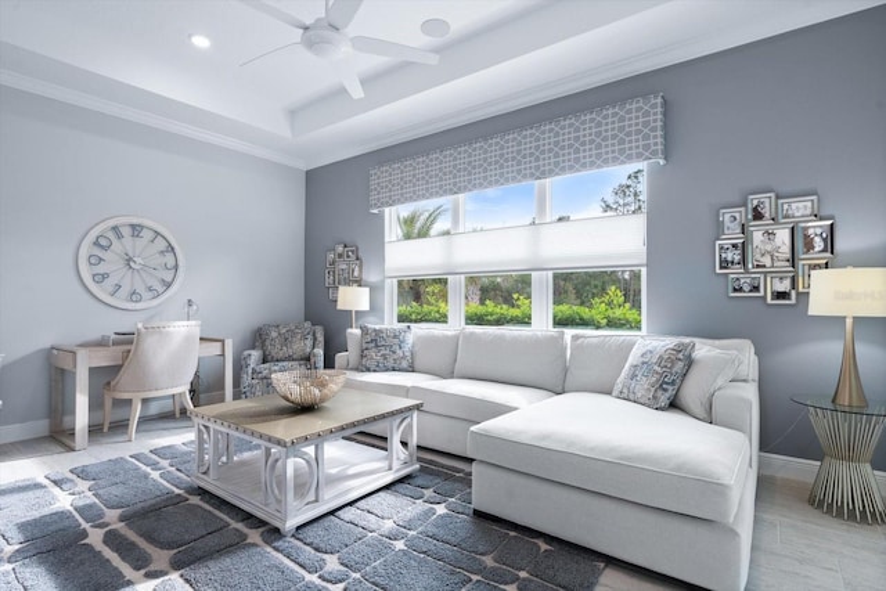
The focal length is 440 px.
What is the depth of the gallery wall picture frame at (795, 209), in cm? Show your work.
Opposite edges: (777, 210), (818, 207)
Real span ≈ 24.9 cm
Span in pixels = √((818 - 777)² + (210 - 207)²) = 41 px
Distance = focal length · real span / span in pixels = 440 · 24.9 / 41 = 267.2 cm
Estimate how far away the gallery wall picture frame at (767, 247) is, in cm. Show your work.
Opposite edges: (769, 224), (769, 271)
Real span ≈ 29.0 cm
Span in pixels = 271 - 224 = 47 px
Distance = focal length · real span / span in pixels = 440 · 29.0 / 47 = 271.5 cm
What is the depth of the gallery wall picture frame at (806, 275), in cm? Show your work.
Opposite edges: (808, 259), (808, 292)
Real span ≈ 19.6 cm
Span in pixels = 292 - 259 = 33 px
Distance = focal length · real span / span in pixels = 440 · 19.6 / 33 = 261.3 cm
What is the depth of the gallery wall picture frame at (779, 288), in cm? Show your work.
Opposite edges: (781, 272), (781, 305)
Real span ≈ 19.8 cm
Span in pixels = 305 - 272 = 33 px
Distance = focal length · real span / span in pixels = 440 · 19.8 / 33 = 264.0 cm
